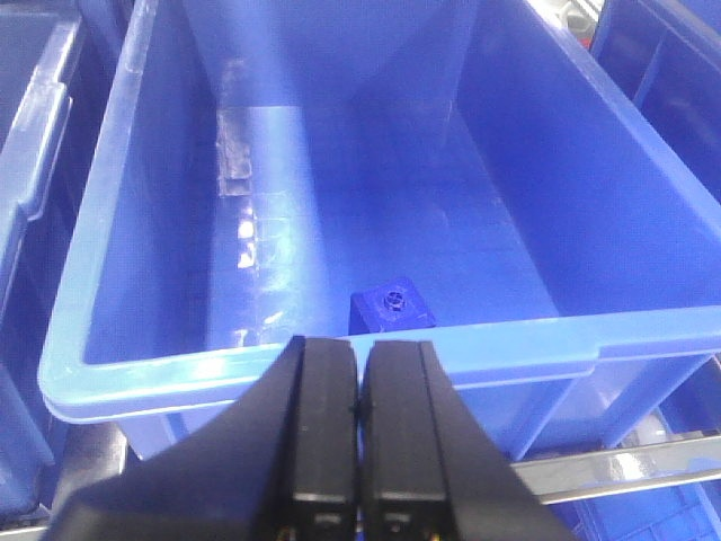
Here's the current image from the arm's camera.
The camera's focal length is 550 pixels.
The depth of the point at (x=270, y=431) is 0.080 m.
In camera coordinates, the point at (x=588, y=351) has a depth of 0.251 m.
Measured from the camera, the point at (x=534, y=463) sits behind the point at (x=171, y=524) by 0.323 m.
